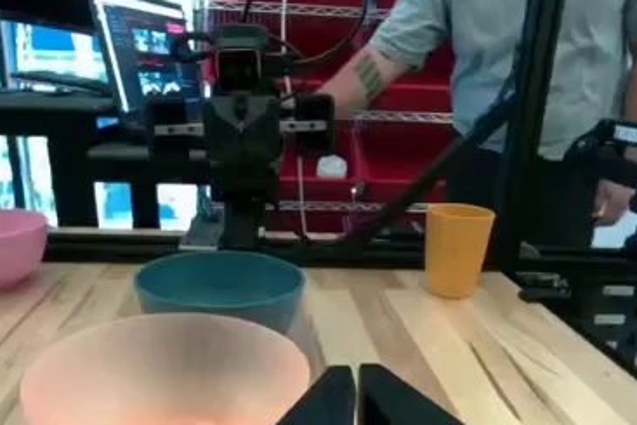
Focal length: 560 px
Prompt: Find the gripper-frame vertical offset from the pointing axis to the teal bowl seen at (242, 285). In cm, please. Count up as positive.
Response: -12.0

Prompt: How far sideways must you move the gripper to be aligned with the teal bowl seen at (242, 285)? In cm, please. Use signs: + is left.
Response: 6.6

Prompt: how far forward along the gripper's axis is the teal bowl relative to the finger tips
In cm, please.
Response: 42.6

